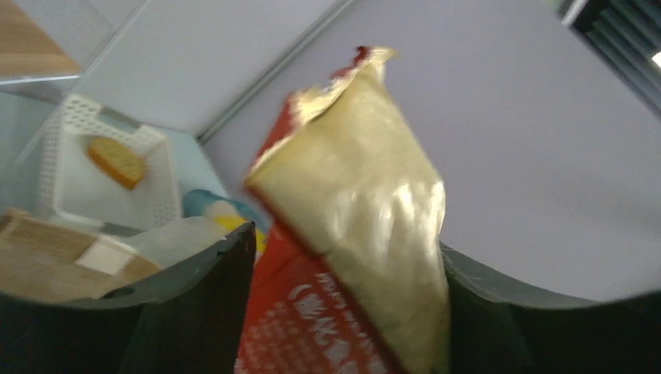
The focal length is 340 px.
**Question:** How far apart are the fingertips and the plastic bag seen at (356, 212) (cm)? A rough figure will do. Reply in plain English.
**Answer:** It's 7 centimetres.

